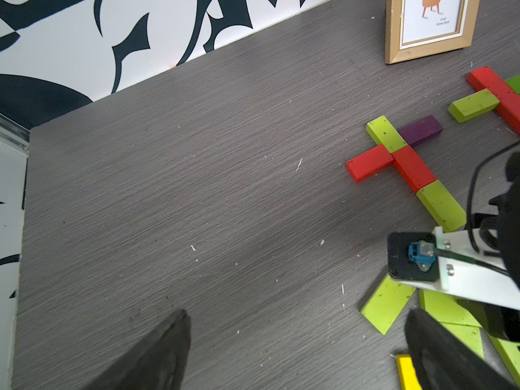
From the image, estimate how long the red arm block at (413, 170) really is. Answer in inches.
2.3 inches.
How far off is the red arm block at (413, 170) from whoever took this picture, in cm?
30.3 centimetres.
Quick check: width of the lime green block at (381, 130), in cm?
3.5 centimetres.
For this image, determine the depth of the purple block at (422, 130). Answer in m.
0.327 metres.
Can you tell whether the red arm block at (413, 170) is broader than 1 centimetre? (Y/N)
Y.
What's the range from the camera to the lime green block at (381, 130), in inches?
13.2 inches.
